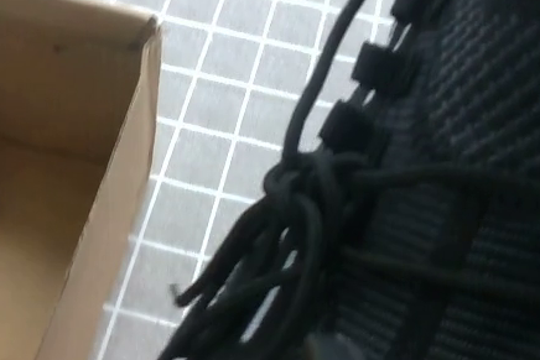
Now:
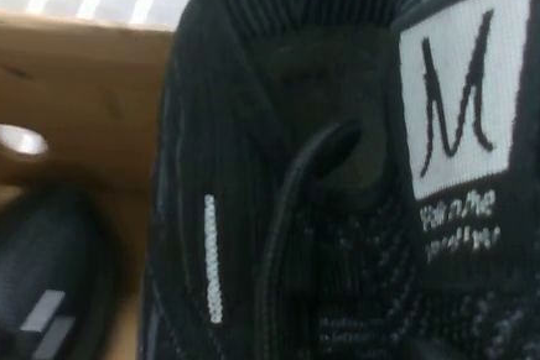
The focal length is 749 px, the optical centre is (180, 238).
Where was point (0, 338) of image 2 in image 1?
out of view
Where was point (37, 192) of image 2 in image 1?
out of view
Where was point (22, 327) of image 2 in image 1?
out of view
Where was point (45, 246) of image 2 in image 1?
out of view
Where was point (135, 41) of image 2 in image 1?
out of view
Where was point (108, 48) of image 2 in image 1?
out of view
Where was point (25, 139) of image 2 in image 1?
out of view
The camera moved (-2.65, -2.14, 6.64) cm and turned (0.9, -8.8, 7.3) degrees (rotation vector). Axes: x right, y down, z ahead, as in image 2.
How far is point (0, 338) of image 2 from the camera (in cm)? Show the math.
In image 1: out of view, so can't triangulate
Estimated depth ≈ 31.2 cm
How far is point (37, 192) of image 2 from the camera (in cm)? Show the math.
In image 1: out of view, so can't triangulate
Estimated depth ≈ 37.2 cm
